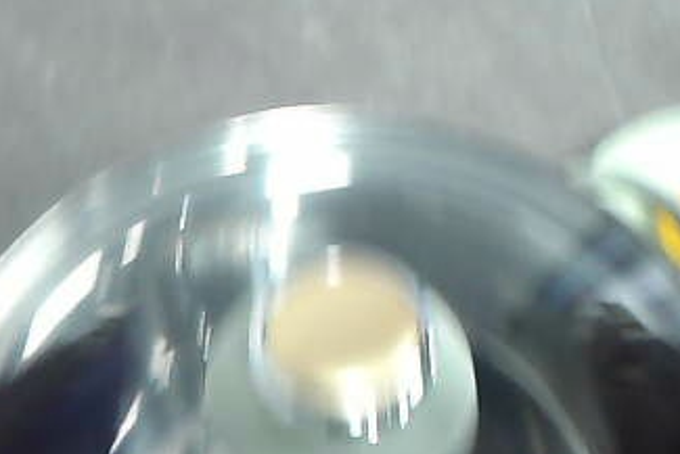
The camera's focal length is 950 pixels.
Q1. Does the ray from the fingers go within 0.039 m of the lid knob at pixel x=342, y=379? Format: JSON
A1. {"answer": false}

